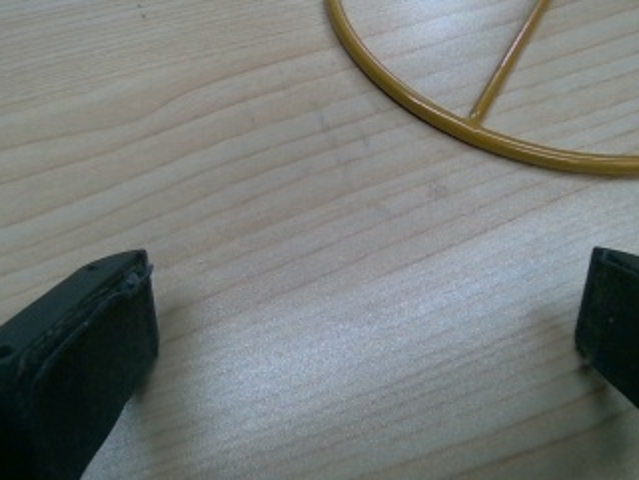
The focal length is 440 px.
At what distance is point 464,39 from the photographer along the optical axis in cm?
15.2

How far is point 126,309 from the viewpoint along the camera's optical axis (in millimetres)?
78

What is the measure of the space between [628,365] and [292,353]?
0.07m

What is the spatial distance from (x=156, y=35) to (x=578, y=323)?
16.2cm

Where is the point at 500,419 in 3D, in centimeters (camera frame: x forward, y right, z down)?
(10.2, 4.3, 4.2)

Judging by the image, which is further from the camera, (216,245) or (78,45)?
(78,45)

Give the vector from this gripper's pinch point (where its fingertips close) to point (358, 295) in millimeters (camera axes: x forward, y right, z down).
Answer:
(2, 1, 7)

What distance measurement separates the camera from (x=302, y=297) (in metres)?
0.12

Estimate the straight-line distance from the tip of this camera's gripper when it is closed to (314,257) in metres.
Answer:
0.01

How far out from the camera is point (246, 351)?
0.11 metres

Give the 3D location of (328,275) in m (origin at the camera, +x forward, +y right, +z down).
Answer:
(0.118, 0.002, 0.009)

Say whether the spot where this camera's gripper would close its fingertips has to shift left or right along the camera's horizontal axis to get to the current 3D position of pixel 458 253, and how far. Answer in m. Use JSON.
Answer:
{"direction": "right", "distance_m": 0.028}

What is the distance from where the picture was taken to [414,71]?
0.479 ft

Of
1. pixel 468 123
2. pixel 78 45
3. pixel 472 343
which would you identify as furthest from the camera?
pixel 78 45

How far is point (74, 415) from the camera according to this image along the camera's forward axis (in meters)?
0.06

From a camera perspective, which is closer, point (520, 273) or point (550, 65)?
point (520, 273)

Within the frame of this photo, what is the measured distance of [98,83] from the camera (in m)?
0.15

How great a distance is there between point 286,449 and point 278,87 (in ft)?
0.36

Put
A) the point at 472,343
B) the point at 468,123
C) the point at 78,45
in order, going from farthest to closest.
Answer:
1. the point at 78,45
2. the point at 468,123
3. the point at 472,343

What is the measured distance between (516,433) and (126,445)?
8.9 centimetres

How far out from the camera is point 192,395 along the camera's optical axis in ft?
0.35

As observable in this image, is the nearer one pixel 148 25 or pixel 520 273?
pixel 520 273

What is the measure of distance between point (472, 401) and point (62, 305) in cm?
8.9

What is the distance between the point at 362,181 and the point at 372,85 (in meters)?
0.04

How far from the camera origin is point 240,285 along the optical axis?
0.384 feet

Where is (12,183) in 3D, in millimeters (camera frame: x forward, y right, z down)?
(133, -95, -18)

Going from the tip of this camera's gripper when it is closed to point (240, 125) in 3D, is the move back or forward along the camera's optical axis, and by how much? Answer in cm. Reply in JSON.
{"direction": "forward", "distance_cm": 2.6}
